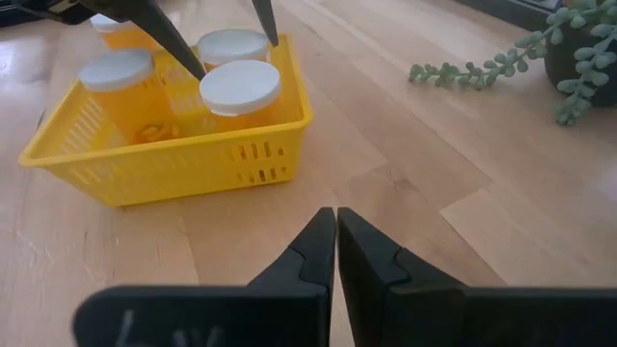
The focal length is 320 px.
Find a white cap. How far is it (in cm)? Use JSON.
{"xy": [241, 86], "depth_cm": 17.6}
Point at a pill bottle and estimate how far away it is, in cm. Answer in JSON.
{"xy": [120, 82], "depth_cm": 19.2}
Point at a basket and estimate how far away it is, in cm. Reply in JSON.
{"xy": [210, 162], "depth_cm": 18.5}
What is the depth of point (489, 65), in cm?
26.5
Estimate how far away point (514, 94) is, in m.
0.27
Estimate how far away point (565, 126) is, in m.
0.23
